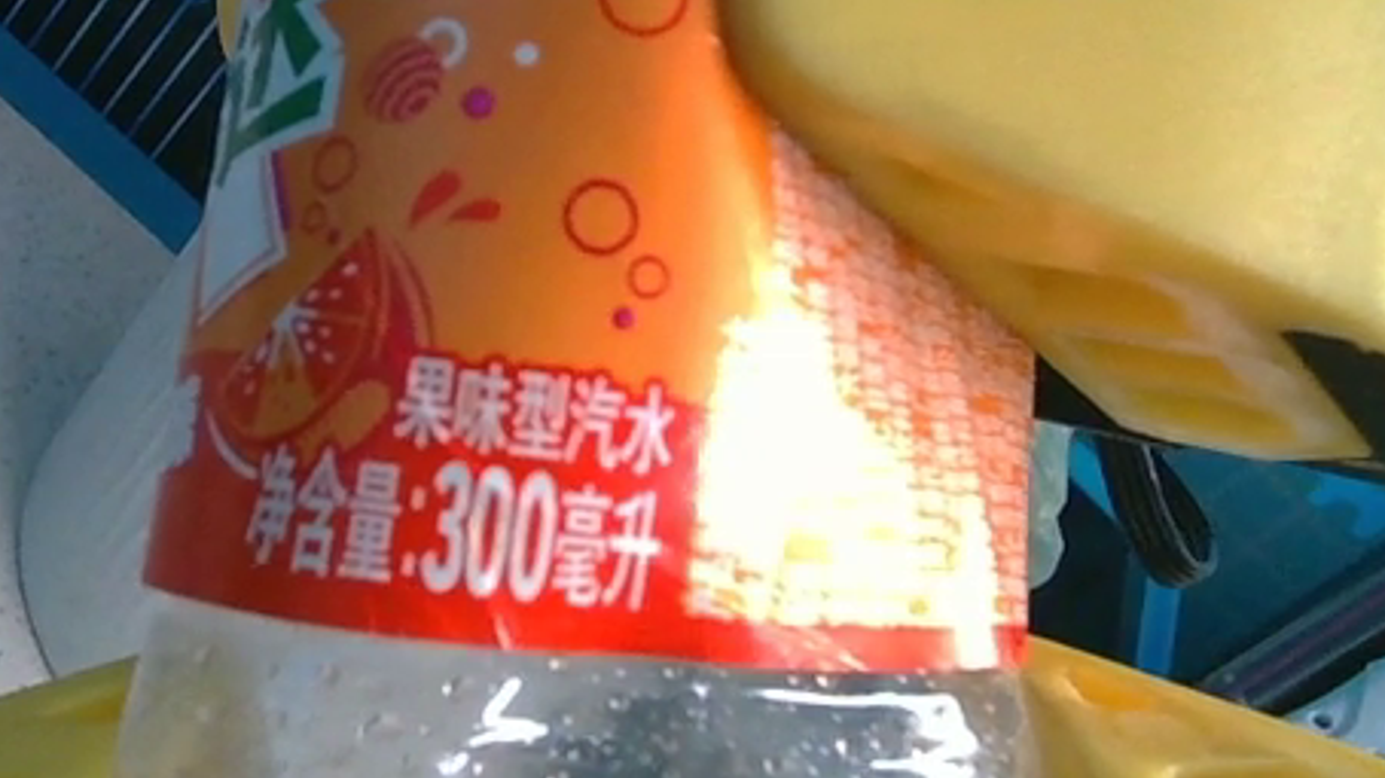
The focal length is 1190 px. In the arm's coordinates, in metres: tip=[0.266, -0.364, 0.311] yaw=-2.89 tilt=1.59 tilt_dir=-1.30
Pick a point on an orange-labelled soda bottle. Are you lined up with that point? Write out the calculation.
Orange-labelled soda bottle: pixel (504, 303)
Spot straight below the gripper: (580, 706)
Offset right in the picture: about -0.032 m
Offset up in the picture: about -0.017 m (measured in the arm's xy plane; from this camera angle, the point appears above the landing spot)
Picture right, in the arm's axes = (cos(yaw), sin(yaw)) = (cos(-2.89), sin(-2.89)) = (-0.969, -0.249)
Picture up, in the arm's axes = (-sin(yaw), cos(yaw)) = (0.249, -0.969)
Move = offset right * picture right + offset up * picture up = -0.032 * (-0.969, -0.249) + (-0.017) * (0.249, -0.969) = (0.027, 0.024) m
Target = tip + move = (0.266, -0.364) + (0.027, 0.024) = (0.293, -0.340) m
Length of the move = sqrt(0.027^2 + 0.024^2) = 0.036 m
Lined up (within 0.02 m)? 0.036 >= 0.02, so no
